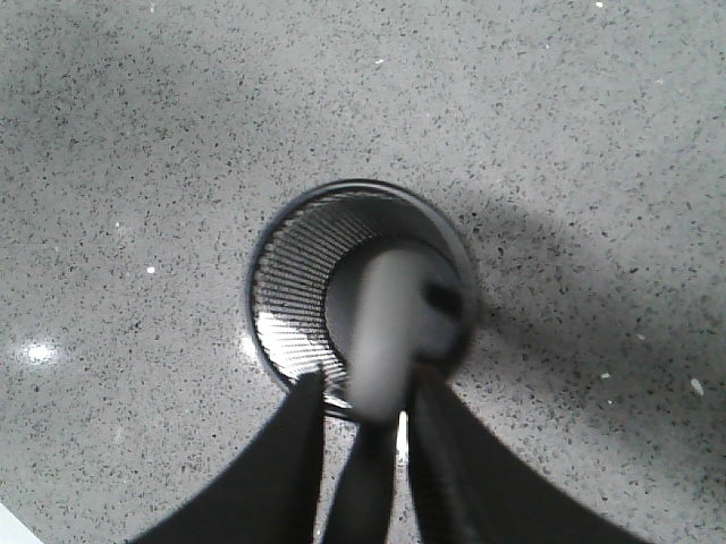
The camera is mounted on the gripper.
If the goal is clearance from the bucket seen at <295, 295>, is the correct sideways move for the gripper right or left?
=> Right
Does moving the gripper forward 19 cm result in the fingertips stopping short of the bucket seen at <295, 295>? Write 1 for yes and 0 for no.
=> 0
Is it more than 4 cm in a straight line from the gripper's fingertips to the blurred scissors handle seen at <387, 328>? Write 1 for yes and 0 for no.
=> 0
